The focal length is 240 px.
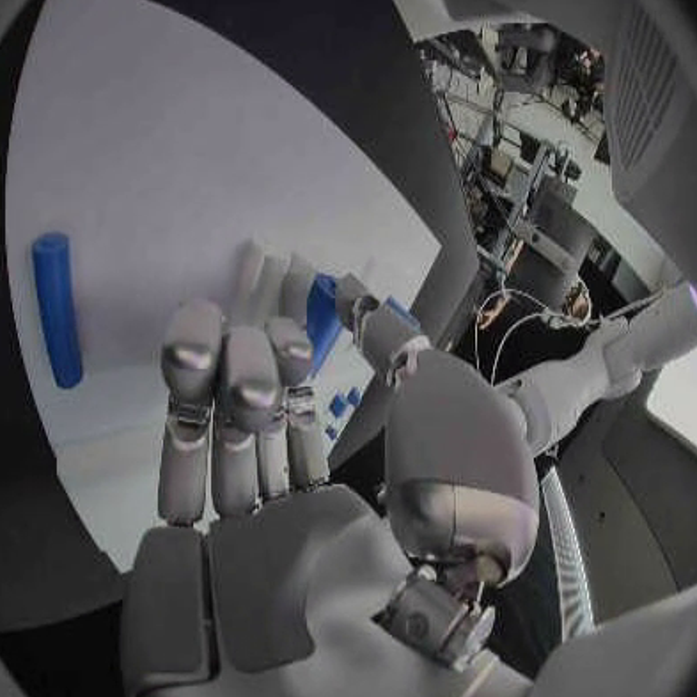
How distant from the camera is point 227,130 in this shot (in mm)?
76

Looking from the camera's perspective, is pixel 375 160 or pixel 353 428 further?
pixel 353 428

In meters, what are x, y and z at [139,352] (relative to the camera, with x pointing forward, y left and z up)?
(0.094, 0.109, -0.002)

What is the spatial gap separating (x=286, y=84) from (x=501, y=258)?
126.7cm

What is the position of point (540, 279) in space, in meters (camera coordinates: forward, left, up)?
(0.947, -0.954, 0.270)

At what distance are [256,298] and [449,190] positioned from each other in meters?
0.25

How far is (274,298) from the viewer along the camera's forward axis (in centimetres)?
14.8

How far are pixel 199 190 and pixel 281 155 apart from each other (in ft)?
0.14

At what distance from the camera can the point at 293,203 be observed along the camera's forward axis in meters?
0.12

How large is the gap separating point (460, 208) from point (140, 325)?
1.236ft

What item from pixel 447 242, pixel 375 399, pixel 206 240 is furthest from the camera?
pixel 375 399

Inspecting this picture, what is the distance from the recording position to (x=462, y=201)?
0.970 feet

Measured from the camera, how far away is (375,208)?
172 mm

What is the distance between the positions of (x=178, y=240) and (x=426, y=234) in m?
0.26

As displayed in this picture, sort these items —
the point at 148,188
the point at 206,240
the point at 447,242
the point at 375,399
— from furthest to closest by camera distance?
1. the point at 375,399
2. the point at 447,242
3. the point at 206,240
4. the point at 148,188

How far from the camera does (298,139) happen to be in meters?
0.10

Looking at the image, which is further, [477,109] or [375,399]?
[477,109]

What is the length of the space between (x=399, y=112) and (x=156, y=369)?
0.687 ft

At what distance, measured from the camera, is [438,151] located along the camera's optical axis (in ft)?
0.64

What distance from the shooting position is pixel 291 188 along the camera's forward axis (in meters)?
0.12

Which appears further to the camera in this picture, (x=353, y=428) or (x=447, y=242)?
(x=353, y=428)

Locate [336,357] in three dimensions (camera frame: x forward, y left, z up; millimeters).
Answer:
(248, 13, -8)

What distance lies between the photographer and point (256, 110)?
3.14 inches
